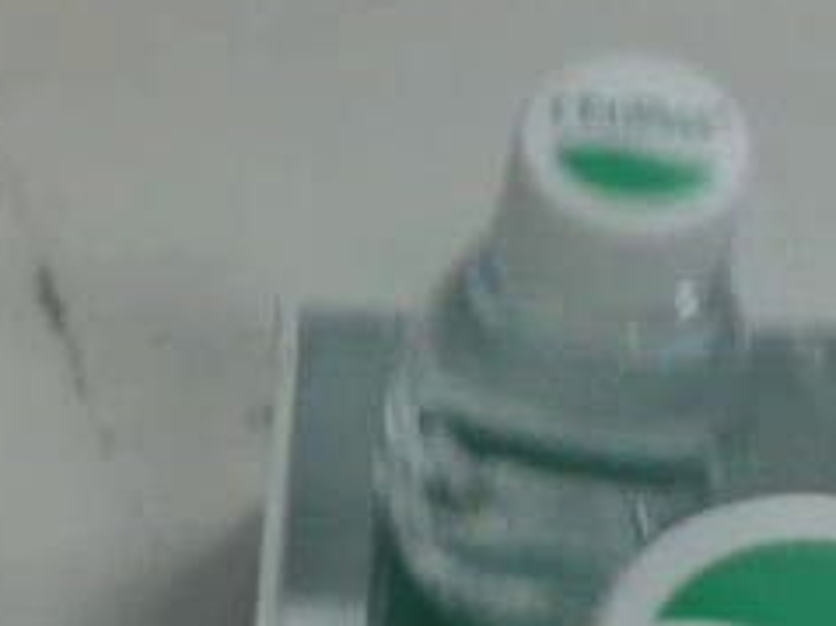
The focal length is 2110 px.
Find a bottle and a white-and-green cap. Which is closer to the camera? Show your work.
Bottle: pixel (568, 410), depth ≈ 31.4 cm
White-and-green cap: pixel (627, 159), depth ≈ 28.2 cm
Comparison: 28.2 < 31.4
Closer to the camera: white-and-green cap
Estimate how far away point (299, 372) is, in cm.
43.7
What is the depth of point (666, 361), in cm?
30.9
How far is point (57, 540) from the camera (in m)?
0.476
